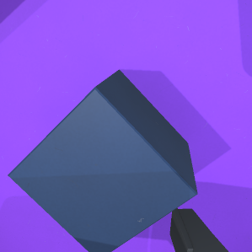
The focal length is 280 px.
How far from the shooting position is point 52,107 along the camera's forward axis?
122mm

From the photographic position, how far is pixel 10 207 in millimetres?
142

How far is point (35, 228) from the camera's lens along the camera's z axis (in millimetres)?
143

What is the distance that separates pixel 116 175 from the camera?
0.081 meters

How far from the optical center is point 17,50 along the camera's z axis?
4.57 inches

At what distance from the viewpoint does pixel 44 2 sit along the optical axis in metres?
0.109

